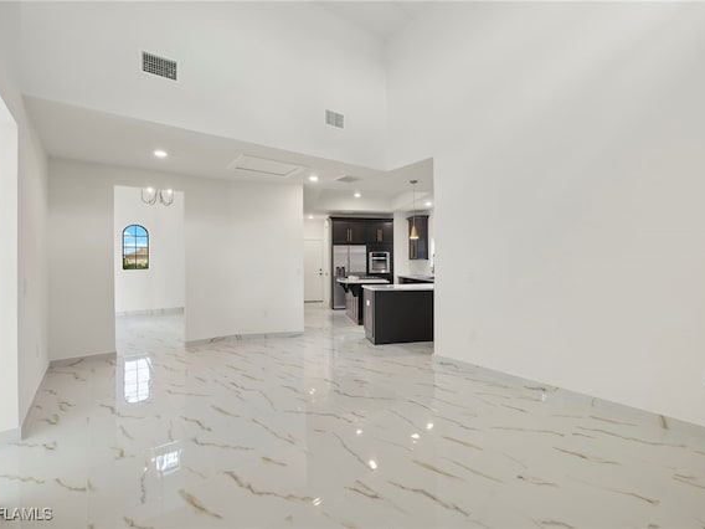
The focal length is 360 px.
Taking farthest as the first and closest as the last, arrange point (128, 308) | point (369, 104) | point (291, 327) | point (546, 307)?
point (128, 308) → point (291, 327) → point (369, 104) → point (546, 307)

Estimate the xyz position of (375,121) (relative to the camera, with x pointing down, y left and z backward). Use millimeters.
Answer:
(-1948, -318, -4946)

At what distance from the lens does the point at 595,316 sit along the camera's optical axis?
298 centimetres

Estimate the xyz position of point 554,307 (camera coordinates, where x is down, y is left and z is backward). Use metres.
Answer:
(0.39, -1.84, -3.27)

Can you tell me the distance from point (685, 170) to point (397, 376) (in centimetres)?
298

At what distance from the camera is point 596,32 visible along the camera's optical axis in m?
2.95

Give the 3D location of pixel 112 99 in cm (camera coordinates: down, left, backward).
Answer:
(-139, 202, -314)

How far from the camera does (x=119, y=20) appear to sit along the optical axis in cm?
315

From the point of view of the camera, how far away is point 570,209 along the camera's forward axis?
314 cm

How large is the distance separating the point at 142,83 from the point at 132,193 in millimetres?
6119

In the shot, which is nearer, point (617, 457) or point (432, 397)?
point (617, 457)

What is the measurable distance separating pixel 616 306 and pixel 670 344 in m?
0.42

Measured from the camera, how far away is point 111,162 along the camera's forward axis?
15.6 feet

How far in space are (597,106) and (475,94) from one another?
132cm

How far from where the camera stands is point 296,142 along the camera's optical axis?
13.9ft

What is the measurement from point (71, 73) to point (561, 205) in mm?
4223

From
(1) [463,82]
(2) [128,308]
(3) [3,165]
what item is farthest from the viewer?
(2) [128,308]

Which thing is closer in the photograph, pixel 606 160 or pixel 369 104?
pixel 606 160

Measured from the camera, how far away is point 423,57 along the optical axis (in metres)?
4.56

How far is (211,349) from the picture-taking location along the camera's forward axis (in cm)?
518

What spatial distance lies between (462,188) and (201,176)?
12.5 ft

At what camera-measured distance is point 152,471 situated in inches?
84.7

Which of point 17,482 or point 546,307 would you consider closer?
point 17,482
